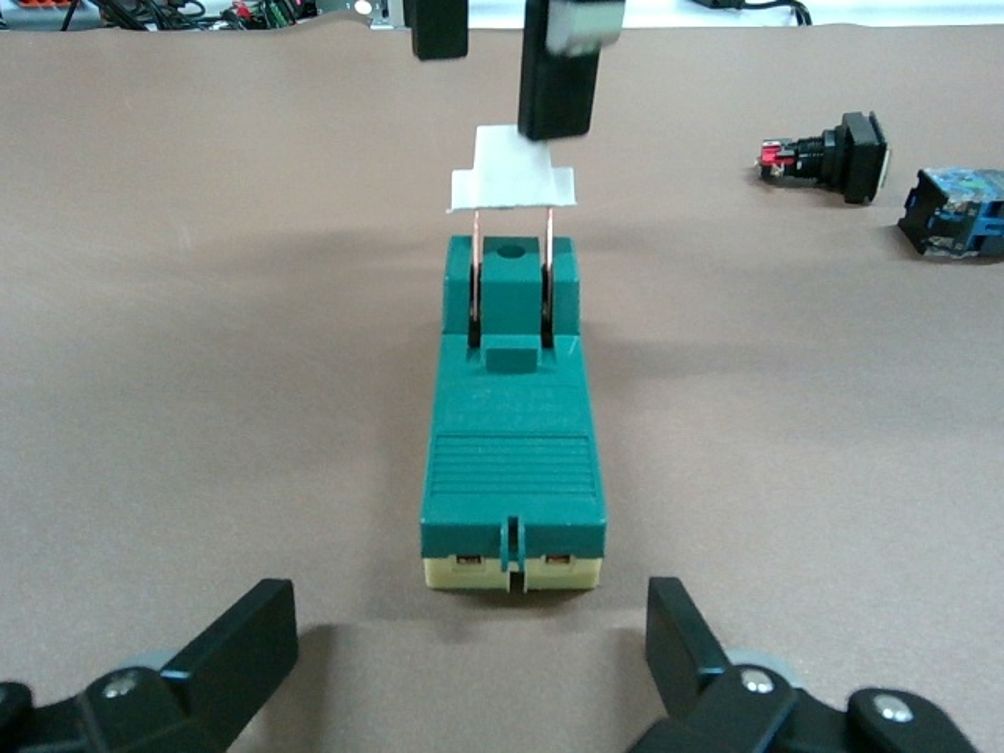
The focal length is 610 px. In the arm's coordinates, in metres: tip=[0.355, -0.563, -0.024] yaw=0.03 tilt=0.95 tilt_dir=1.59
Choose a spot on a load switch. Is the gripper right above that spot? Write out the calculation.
Load switch: at (510, 440)
Going straight down, the gripper lands at: (468, 613)
Error right in the image: about 0.012 m
Error up in the image: about 0.025 m
Image right, in the arm's axes = (cos(yaw), sin(yaw)) = (cos(0.03), sin(0.03)) = (1.000, 0.030)
Image up, in the arm's axes = (-sin(yaw), cos(yaw)) = (-0.030, 1.000)
Move = error right * image right + error up * image up = 0.012 * (1.000, 0.030) + 0.025 * (-0.030, 1.000) = (0.011, 0.025) m
Goal = tip + move = (0.355, -0.563) + (0.011, 0.025) = (0.366, -0.538) m
Distance to move = sqrt(0.011^2 + 0.025^2) = 0.027 m
Lined up (within 0.02 m)? 0.027 >= 0.02, so no
